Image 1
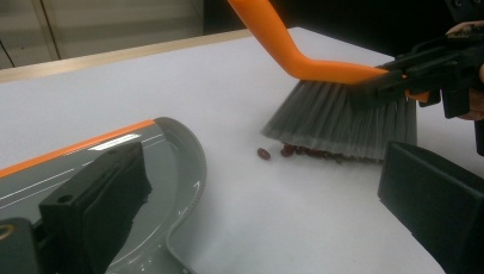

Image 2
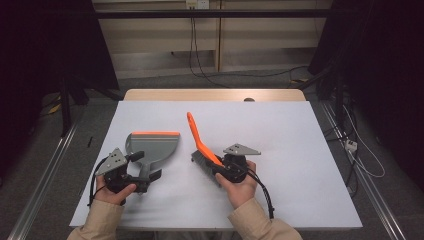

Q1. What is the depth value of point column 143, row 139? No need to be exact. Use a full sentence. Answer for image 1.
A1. Point column 143, row 139 sits 24 centimeters from the camera.

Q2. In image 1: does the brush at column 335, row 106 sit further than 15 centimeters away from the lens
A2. yes

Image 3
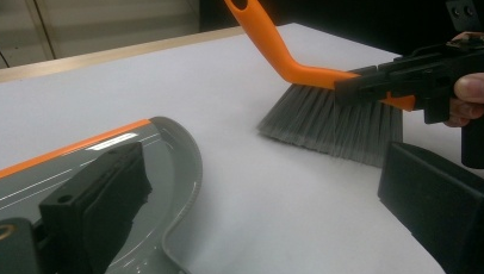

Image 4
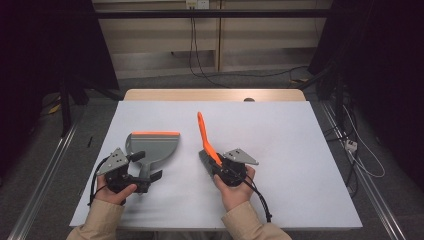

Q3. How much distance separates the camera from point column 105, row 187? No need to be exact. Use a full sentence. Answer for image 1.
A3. The distance between the lens and point column 105, row 187 is 6 centimeters.

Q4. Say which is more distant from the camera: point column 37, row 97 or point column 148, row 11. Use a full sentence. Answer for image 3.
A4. Of point column 37, row 97 and point column 148, row 11, the one sitting further away is point column 148, row 11.

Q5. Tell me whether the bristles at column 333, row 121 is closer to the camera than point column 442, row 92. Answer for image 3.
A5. no

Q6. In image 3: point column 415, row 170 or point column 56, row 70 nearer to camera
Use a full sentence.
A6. Comparing how far point column 415, row 170 and point column 56, row 70 are from the camera, the nearer is point column 415, row 170.

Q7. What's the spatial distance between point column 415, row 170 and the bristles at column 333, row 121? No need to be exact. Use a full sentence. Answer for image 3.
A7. The Euclidean distance from point column 415, row 170 to the bristles at column 333, row 121 measures 19 centimeters.

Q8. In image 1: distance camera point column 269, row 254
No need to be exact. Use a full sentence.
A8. The depth of point column 269, row 254 is 17 centimeters.

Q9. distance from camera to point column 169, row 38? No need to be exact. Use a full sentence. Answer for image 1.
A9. Point column 169, row 38 lies at roughly 163 centimeters from the camera.

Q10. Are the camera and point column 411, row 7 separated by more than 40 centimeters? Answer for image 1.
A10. yes

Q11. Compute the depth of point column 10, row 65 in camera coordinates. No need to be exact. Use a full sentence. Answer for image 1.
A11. Measured from the camera, point column 10, row 65 is 110 centimeters away.

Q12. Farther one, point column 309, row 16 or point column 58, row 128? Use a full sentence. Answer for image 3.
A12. Seen from the camera, of point column 309, row 16 and point column 58, row 128 the further one is point column 309, row 16.

